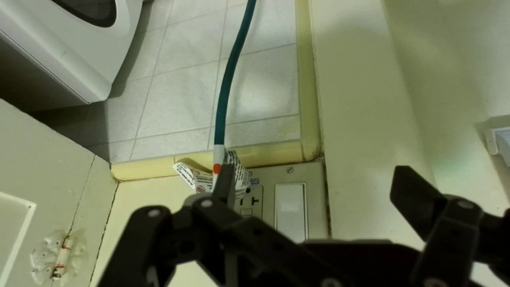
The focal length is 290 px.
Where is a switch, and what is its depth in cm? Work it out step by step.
Position in the image: (290, 207)
Endpoints: (275, 213), (306, 212)
Size in pixels = √((306 - 275)² + (213 - 212)²) = 31 px
True size ≈ 3.1 cm
Distance = focal length · true size / size in pixels = 290 · 3.1 / 31 = 29.0 cm
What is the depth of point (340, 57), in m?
0.347
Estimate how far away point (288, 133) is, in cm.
31.5
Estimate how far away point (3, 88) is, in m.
0.365
